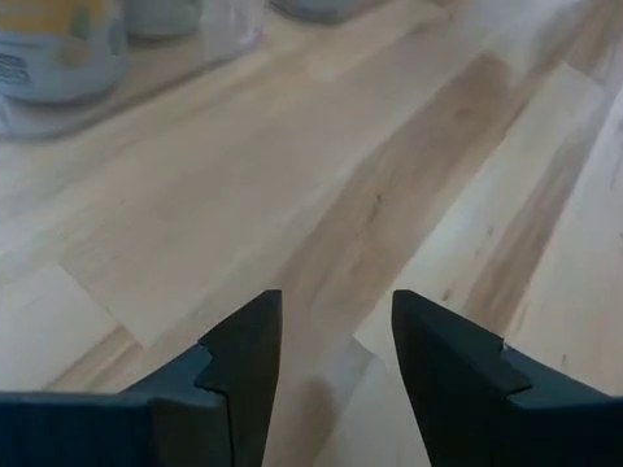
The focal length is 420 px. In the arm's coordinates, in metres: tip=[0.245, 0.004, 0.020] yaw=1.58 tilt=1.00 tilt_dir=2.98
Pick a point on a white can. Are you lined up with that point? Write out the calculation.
White can: pixel (44, 46)
Where the gripper would land if it went straight down: (310, 357)
Error right in the image ≈ -0.100 m
Error up in the image ≈ 0.085 m
Image right, in the arm's axes = (cos(yaw), sin(yaw)) = (cos(1.58), sin(1.58)) = (-0.009, 1.000)
Image up, in the arm's axes = (-sin(yaw), cos(yaw)) = (-1.000, -0.009)
Move = error right × image right + error up × image up = -0.100 × (-0.009, 1.000) + 0.085 × (-1.000, -0.009) = (-0.084, -0.101) m
Goal = tip + move = (0.245, 0.004) + (-0.084, -0.101) = (0.161, -0.097) m
Distance to move = √((-0.084)² + (-0.101)²) = 0.131 m
Lined up (within 0.02 m)? 0.131 ≥ 0.02, so no
